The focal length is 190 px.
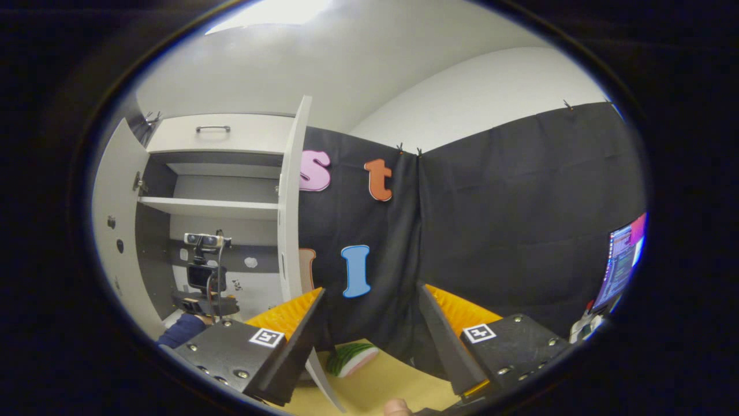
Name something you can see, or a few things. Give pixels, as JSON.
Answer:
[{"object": "coaster", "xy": [352, 359]}, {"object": "tan table", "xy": [381, 387]}]

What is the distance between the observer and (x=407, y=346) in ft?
3.004

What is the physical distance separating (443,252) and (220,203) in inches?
38.66

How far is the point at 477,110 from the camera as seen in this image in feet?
2.766

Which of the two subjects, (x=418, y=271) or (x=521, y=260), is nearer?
(x=521, y=260)

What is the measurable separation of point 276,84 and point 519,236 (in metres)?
2.165

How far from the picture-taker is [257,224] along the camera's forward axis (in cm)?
65.5

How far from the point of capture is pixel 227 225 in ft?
1.913

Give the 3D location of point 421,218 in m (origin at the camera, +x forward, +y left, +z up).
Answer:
(1.063, -0.302, -0.039)

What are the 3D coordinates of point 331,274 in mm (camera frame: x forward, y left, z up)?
(840, 191, -339)

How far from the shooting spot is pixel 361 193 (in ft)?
3.084

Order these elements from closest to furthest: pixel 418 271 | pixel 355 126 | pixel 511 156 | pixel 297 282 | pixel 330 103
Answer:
pixel 297 282 → pixel 511 156 → pixel 418 271 → pixel 330 103 → pixel 355 126

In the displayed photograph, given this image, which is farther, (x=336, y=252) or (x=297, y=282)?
(x=336, y=252)

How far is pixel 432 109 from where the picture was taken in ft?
3.777

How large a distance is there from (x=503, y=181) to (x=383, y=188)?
61.7 centimetres

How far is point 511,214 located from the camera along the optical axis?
2.081ft

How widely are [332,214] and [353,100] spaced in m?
1.504

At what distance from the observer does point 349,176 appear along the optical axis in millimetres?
922
